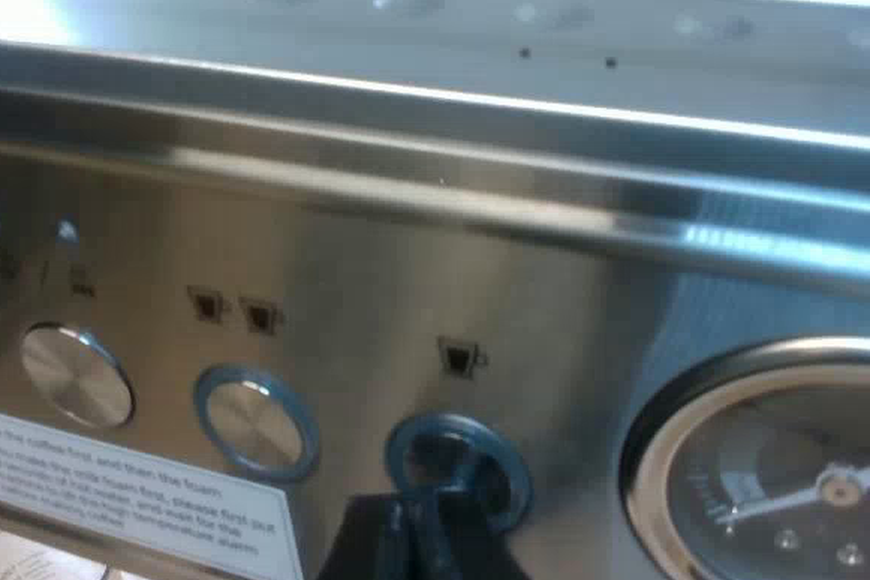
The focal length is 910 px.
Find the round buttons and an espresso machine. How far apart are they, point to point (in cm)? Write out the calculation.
Round buttons: at (77, 375), depth ≈ 13.8 cm
Espresso machine: at (511, 318), depth ≈ 10.4 cm
Offset across the image ≈ 6.2 cm
Depth offset = 13.8 - 10.4 = 3.4 cm
Straight-line distance = √(offset across the image² + depth offset²) = √(6.2² + 3.4²) = 7.1 cm
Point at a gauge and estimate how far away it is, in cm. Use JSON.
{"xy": [788, 498], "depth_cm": 10.6}
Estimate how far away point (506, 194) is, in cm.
9.6
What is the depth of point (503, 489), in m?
0.12
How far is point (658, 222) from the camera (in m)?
0.09
